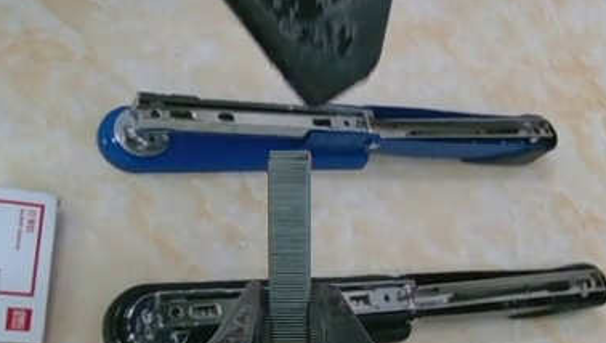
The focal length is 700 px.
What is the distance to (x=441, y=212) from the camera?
423 mm

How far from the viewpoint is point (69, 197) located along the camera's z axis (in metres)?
0.336

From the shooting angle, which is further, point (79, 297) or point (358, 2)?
point (79, 297)

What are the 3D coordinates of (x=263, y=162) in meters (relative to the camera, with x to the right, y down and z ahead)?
(-0.021, -0.004, 0.383)

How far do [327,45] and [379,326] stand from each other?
0.274 metres

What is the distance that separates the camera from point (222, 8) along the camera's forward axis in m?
0.430

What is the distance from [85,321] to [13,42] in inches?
6.04

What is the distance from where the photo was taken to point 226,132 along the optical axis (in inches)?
14.31

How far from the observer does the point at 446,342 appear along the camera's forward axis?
0.380 m

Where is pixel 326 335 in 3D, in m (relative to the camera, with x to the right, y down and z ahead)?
(0.004, 0.026, 0.109)

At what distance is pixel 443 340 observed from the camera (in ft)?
1.245

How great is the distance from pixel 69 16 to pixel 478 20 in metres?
0.297

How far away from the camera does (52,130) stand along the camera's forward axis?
349 mm

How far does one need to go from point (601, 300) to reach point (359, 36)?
0.367 meters

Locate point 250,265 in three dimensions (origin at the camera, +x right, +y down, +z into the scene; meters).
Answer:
(-0.026, 0.049, 0.357)

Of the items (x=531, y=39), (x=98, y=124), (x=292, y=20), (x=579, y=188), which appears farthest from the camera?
(x=531, y=39)

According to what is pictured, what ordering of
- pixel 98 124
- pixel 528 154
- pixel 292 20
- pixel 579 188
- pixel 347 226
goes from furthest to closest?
1. pixel 579 188
2. pixel 528 154
3. pixel 347 226
4. pixel 98 124
5. pixel 292 20

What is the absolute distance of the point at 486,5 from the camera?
537mm

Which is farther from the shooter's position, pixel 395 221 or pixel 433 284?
pixel 395 221

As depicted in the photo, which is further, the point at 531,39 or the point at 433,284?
the point at 531,39

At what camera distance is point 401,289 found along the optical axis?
35.1cm

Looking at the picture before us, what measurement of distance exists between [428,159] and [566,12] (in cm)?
23.2

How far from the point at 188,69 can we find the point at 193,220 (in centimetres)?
9.4
